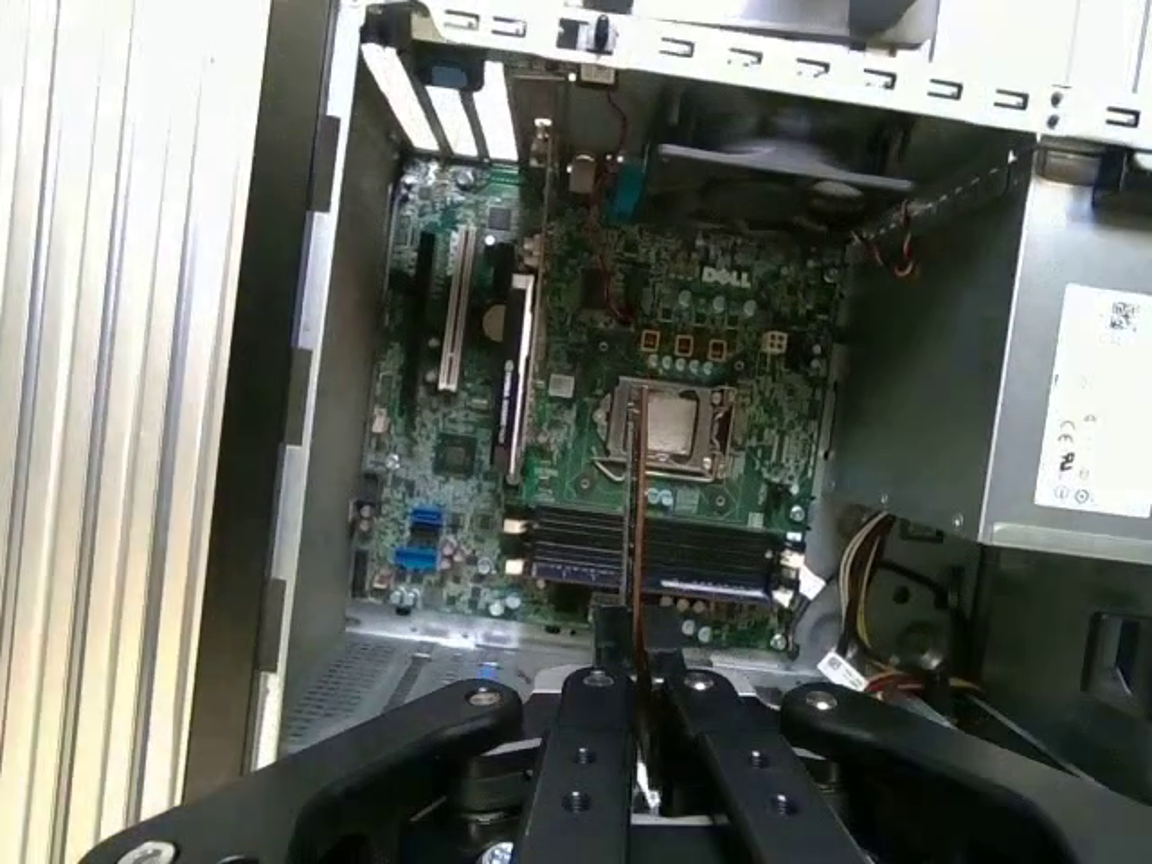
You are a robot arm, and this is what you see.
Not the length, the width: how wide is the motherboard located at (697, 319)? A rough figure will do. About 245 mm across.
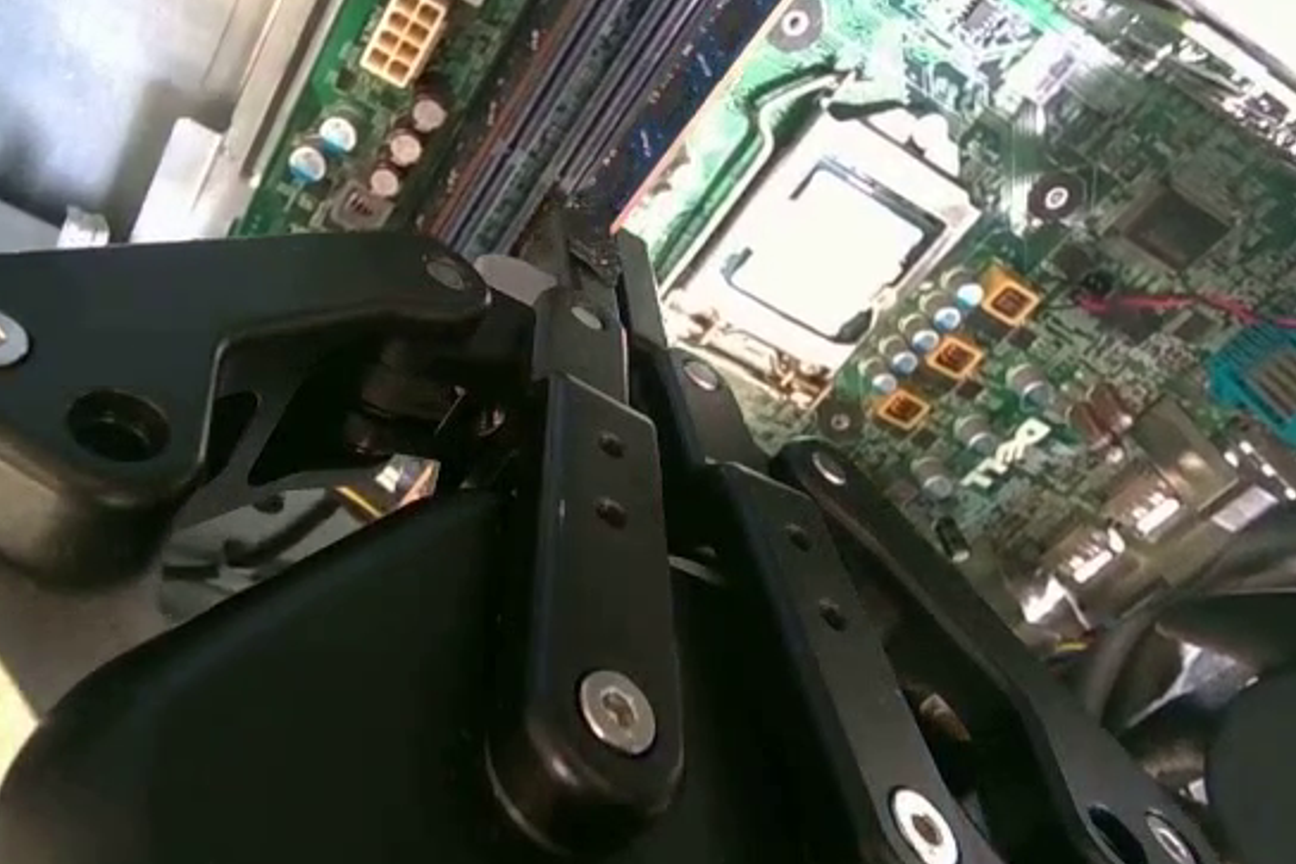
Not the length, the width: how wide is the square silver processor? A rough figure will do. About 55 mm across.
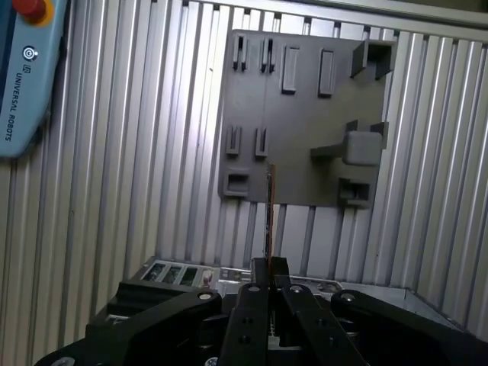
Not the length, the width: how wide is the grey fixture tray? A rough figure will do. About 200 mm across.
